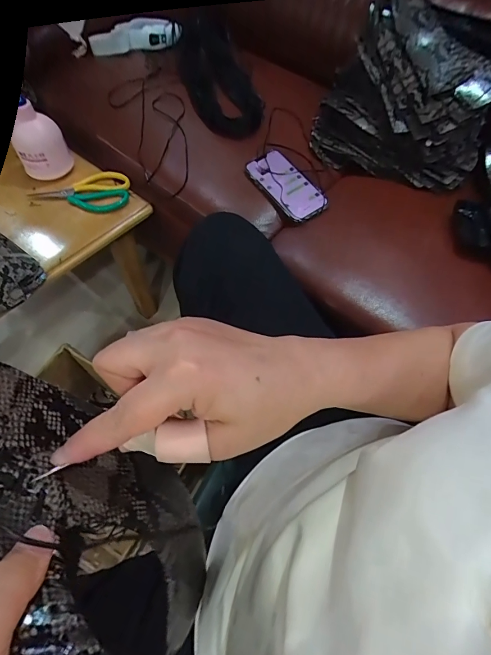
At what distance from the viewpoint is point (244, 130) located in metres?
0.748

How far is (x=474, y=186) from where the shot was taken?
25.95 inches

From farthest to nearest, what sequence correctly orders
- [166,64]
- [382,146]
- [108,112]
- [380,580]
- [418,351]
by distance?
[166,64]
[108,112]
[382,146]
[418,351]
[380,580]

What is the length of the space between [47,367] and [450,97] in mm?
861

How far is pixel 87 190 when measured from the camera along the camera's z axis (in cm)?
71.0

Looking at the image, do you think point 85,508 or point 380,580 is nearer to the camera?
point 380,580

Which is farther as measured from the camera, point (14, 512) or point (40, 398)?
point (40, 398)

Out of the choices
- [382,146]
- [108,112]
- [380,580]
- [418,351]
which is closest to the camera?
[380,580]

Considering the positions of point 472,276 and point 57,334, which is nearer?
point 472,276

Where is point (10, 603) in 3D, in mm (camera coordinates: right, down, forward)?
(-88, 104, 137)

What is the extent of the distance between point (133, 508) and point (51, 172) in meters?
0.724

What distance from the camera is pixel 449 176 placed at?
0.666m

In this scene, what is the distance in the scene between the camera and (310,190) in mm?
655

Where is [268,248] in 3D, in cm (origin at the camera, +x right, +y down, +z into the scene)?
(3.4, -11.7, 53.6)

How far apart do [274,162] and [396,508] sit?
0.626m

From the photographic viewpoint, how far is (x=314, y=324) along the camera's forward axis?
1.727 ft

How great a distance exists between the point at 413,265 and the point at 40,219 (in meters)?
0.685

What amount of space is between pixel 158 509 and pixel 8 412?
4.47 inches

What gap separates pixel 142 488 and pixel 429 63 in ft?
2.399

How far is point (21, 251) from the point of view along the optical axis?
2.014 feet

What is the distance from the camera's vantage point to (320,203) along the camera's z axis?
636 mm

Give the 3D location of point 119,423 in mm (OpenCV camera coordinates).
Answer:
(-62, 47, 179)

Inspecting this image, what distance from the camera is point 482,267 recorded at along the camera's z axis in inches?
22.02
